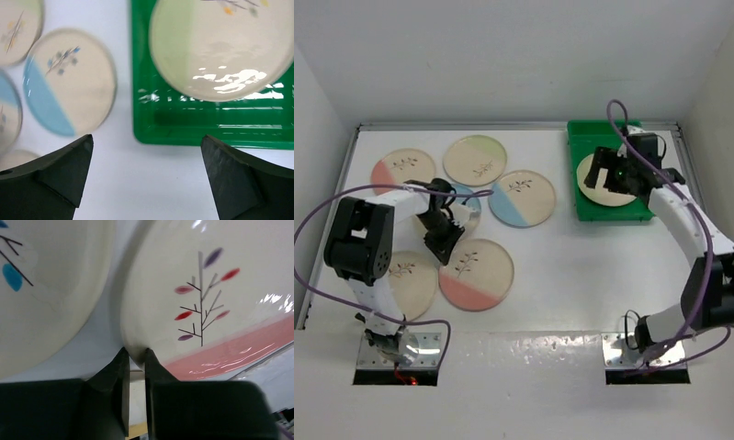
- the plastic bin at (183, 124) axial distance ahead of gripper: 9.9cm
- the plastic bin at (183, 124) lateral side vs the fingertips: Right
